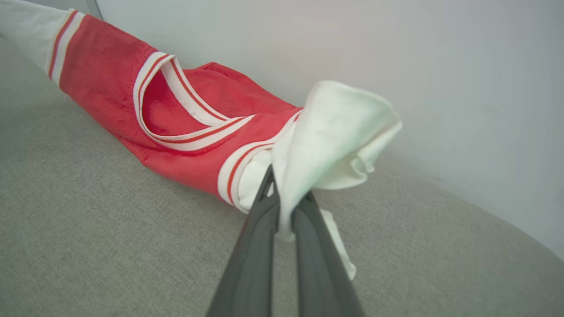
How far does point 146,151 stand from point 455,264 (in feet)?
1.205

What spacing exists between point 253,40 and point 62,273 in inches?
20.13

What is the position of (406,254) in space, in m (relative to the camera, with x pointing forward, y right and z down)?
(0.228, 0.135, 0.106)

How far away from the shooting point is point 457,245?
251 mm

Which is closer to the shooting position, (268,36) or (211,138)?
(211,138)

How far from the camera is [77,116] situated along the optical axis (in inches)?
10.53

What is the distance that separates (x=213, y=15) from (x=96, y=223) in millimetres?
519

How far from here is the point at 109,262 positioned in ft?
0.564

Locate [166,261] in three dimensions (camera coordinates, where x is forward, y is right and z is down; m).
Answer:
(0.180, -0.098, 0.090)

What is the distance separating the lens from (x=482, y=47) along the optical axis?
31.4cm

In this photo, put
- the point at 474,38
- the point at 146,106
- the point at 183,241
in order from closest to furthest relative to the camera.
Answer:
1. the point at 183,241
2. the point at 146,106
3. the point at 474,38

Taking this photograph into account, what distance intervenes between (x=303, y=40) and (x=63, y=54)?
385mm

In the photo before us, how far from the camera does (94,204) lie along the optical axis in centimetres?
19.9

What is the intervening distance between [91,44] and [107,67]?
0.078 ft

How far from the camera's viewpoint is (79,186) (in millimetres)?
208

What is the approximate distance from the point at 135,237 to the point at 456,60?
0.500 metres

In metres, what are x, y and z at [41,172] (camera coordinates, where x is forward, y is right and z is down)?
(0.210, -0.249, 0.017)

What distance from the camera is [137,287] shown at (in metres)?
0.164

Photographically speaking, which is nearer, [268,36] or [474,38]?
[474,38]

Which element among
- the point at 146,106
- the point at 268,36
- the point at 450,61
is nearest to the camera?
the point at 146,106

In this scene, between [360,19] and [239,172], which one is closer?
[239,172]

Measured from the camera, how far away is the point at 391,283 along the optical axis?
0.204m

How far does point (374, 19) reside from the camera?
1.194 feet
